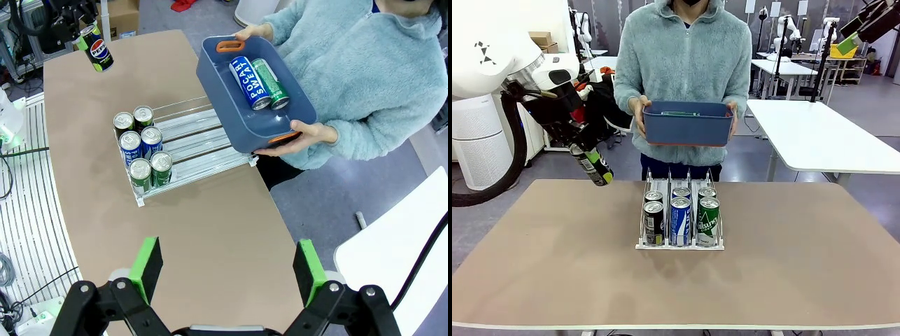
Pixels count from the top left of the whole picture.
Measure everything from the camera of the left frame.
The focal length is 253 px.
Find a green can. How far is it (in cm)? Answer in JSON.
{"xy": [269, 83], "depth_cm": 56.9}
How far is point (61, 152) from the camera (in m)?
0.653
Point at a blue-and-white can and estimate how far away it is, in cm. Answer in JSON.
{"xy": [247, 81], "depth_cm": 56.8}
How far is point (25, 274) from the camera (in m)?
0.600
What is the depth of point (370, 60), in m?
0.443
